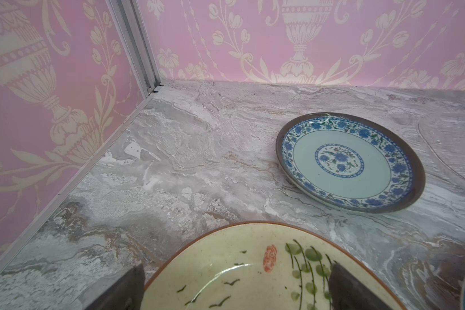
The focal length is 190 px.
**In which direction and by how much should the end effector translate sideways to align with the teal patterned plate at x=345, y=159 (inches)? Tell me briefly.**
5.2 in right.

**In which direction and by how much should the end effector translate sideways to align with the cream floral plate at x=243, y=284 (inches)? Tell me briefly.**
0.2 in right.

**How far does the hand have to reach forward to get level with the teal patterned plate at x=345, y=159 (inches)? Tell me briefly.**
Approx. 5.7 in.

**Does the TCP fall short of the cream floral plate at x=243, y=284 after 2 in along its heading?**
No

**In this camera frame, is the cream floral plate at x=243, y=284 above or below where the gripper is pointing, i.e. should it move up or down? Tell me briefly.**
Down, in the image.

